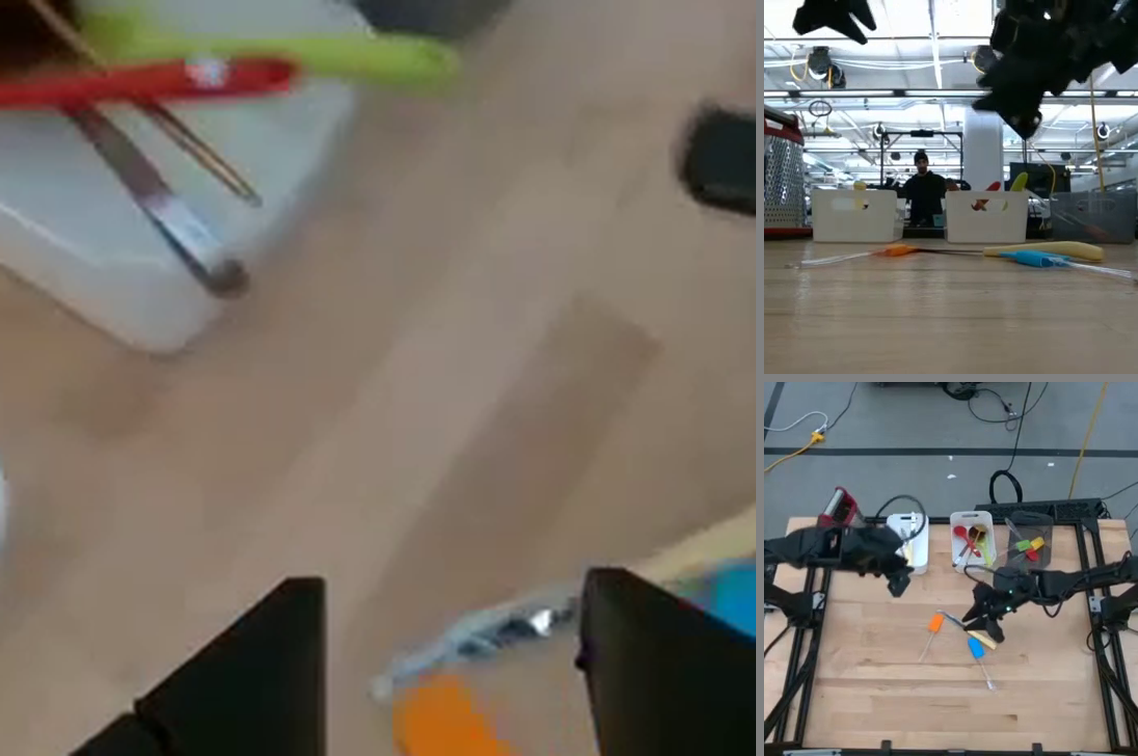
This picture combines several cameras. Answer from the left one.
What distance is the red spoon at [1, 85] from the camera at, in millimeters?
The estimated depth of the red spoon at [1, 85] from the camera is 395 millimeters.
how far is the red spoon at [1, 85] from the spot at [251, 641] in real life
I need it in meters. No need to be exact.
In the real scene, the spot at [251, 641] and the red spoon at [1, 85] are separated by 0.36 meters, point to point.
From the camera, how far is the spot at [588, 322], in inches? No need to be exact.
The spot at [588, 322] has a depth from the camera of 18 inches.
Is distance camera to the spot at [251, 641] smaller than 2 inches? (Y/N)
N
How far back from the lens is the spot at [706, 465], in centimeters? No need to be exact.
The depth of the spot at [706, 465] is 44 centimeters.
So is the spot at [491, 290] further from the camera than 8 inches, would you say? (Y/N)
Y
